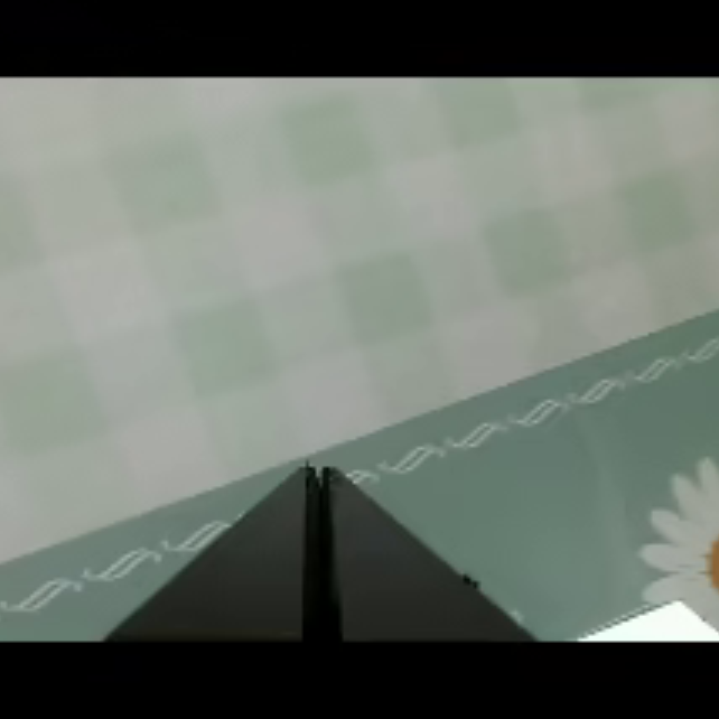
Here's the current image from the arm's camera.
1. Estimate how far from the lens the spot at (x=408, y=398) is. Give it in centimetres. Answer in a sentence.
The camera is separated from the spot at (x=408, y=398) by 38.2 centimetres.
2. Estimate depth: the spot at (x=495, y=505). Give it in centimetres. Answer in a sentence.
The spot at (x=495, y=505) sits 39.5 centimetres from the camera.
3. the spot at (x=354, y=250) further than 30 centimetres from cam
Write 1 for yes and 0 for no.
1
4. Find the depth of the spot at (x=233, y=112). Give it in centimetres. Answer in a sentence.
From the viewpoint of this photo, the spot at (x=233, y=112) is 36.4 centimetres away.
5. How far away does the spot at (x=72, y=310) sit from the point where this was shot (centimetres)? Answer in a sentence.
In camera coordinates, the spot at (x=72, y=310) has a depth of 33.7 centimetres.
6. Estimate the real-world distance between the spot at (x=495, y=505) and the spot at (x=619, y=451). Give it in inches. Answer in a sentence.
The vector from the spot at (x=495, y=505) to the spot at (x=619, y=451) has a length of 2.9 inches.
